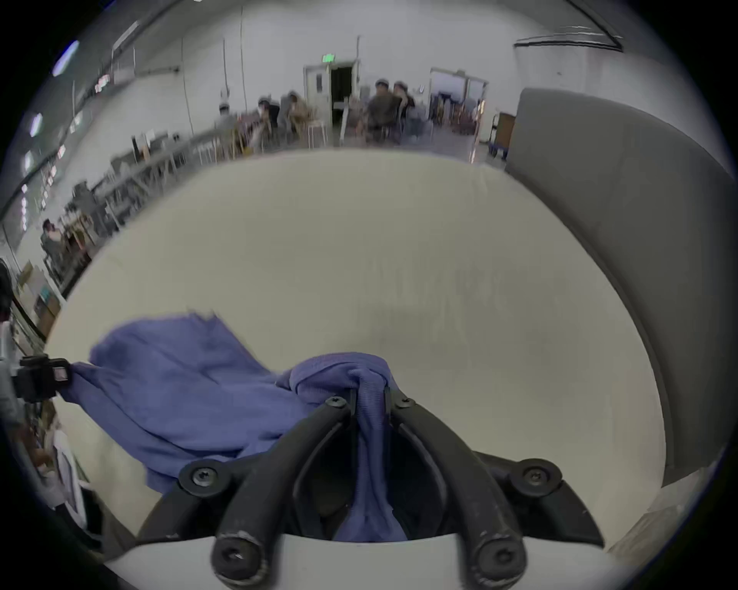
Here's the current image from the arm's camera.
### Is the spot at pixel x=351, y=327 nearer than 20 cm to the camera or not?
no

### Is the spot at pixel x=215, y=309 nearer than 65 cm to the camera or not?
yes

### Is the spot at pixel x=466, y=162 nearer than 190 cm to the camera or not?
yes

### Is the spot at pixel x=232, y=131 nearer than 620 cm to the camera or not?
yes

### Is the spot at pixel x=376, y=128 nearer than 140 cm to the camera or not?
no

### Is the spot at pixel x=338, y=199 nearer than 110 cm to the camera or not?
yes

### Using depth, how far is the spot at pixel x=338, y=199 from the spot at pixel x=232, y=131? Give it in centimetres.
485 cm

